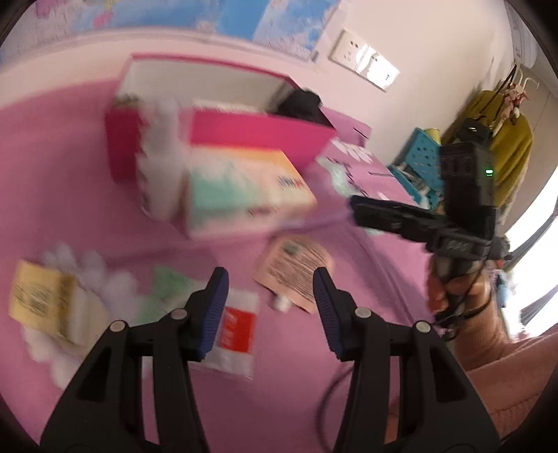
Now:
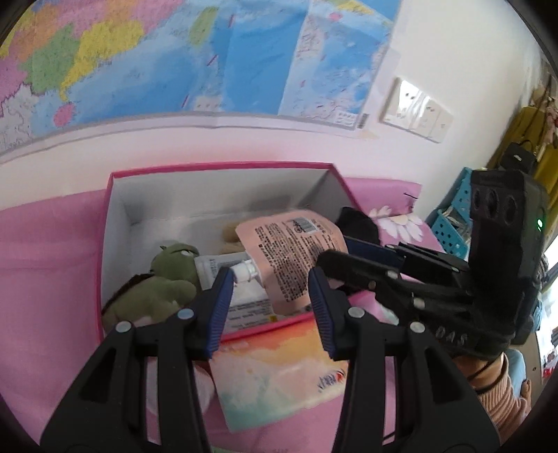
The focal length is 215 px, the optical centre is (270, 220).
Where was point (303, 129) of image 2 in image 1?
[269, 54]
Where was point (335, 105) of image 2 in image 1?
[293, 41]
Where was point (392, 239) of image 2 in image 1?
[343, 154]
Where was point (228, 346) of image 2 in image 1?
[204, 145]
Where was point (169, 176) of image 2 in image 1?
[172, 63]
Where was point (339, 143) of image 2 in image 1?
[296, 70]
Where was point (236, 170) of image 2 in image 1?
[219, 66]
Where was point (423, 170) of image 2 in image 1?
[372, 115]
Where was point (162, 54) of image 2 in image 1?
out of view
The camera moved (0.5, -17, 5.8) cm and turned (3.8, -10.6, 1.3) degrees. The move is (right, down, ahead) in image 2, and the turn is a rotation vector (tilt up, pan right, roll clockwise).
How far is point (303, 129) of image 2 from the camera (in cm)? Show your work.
Same point in image 1: (269, 54)
Lens distortion: too large to triangulate
Depth ≈ 27.8 cm
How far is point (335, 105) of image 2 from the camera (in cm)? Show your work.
Same point in image 1: (293, 41)
Lens distortion: too large to triangulate
Depth ≈ 25.7 cm
